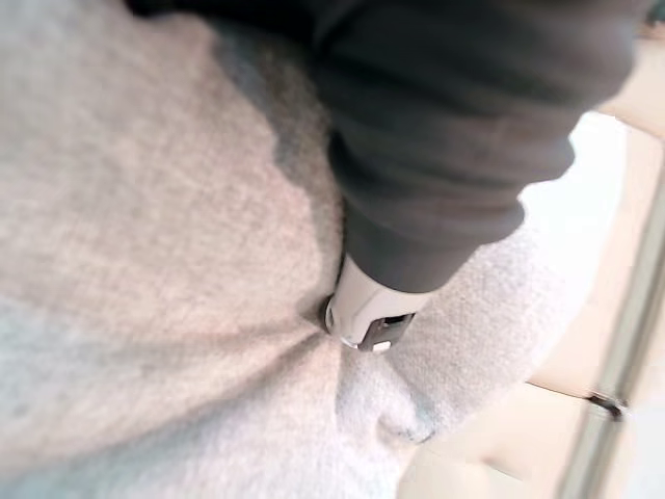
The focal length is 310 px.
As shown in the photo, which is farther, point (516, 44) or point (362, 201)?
point (362, 201)

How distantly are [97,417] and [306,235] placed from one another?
54mm

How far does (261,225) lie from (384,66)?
0.118 ft

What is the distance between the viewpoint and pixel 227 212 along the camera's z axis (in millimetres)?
60

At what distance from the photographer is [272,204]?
0.06 metres

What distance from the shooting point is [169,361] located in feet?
0.22

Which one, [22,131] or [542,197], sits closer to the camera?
[22,131]

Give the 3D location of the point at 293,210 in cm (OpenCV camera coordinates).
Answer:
(-1.0, -1.0, 6.9)

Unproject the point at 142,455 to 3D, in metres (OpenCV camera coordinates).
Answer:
(-0.042, 0.042, 0.067)

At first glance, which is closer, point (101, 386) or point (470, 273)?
point (101, 386)

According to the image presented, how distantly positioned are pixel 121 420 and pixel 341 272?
5.5cm

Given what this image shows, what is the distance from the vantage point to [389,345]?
0.293 feet

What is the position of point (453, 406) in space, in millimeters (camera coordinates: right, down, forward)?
(37, 48, 102)

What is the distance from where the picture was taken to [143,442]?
2.66 inches

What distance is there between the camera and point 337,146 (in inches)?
2.52

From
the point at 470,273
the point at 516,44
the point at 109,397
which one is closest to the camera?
the point at 516,44

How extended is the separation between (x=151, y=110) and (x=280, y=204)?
26 mm

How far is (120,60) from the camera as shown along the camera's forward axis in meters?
0.05

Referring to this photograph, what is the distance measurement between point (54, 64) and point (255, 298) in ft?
0.16

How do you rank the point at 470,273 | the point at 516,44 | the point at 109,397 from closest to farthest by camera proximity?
the point at 516,44 → the point at 109,397 → the point at 470,273

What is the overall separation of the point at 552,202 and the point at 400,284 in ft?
0.13

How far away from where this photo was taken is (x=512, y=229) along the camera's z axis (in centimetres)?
6.2

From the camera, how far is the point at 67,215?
0.165ft
